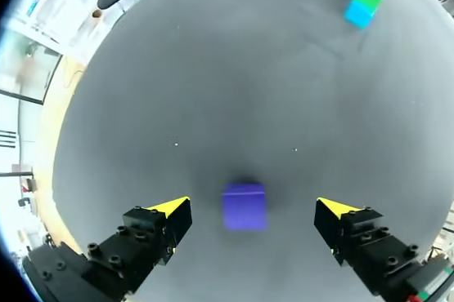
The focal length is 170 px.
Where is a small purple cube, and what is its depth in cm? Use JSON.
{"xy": [244, 208], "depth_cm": 11.5}
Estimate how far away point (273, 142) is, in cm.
14.7
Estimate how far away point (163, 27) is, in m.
0.164
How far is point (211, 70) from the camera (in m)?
0.156
